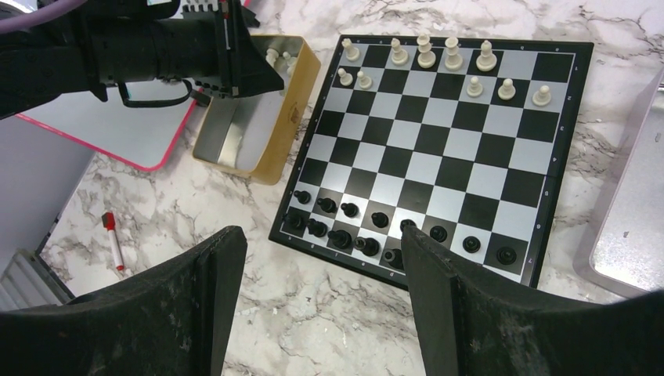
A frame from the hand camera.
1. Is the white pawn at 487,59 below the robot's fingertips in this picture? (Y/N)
N.
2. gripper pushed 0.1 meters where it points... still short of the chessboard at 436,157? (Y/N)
Y
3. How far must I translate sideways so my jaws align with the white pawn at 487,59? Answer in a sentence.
The side-to-side move that centers the gripper on the white pawn at 487,59 is 16.5 centimeters to the right.
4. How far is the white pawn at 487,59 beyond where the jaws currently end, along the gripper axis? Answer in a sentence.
Looking down the gripper's axis, the fingertips are behind the white pawn at 487,59 by 24.8 centimeters.
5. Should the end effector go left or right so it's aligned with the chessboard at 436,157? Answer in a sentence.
To line up with the chessboard at 436,157, the gripper must shift right.
